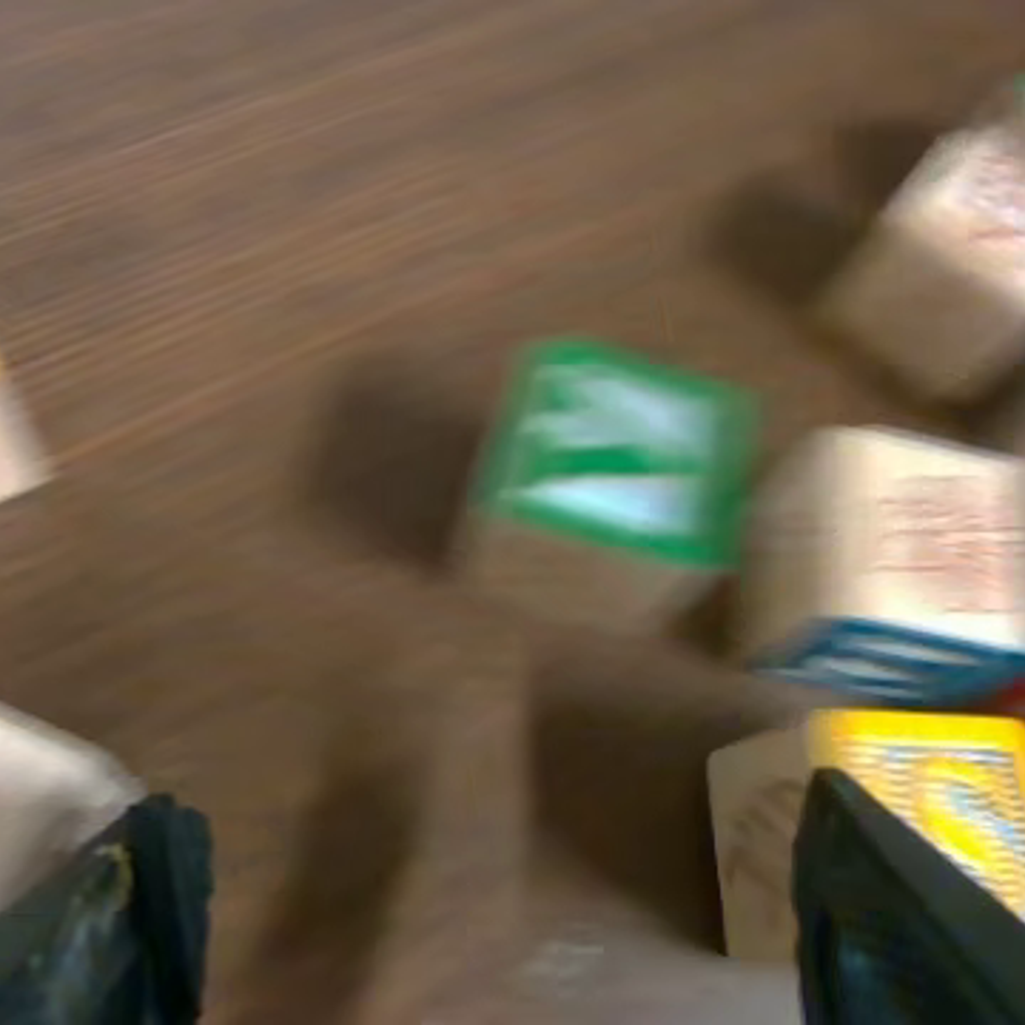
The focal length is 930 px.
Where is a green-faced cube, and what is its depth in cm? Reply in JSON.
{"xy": [610, 496], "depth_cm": 12.4}
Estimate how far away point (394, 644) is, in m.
0.14
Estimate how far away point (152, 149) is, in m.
0.18
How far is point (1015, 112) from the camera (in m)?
0.18
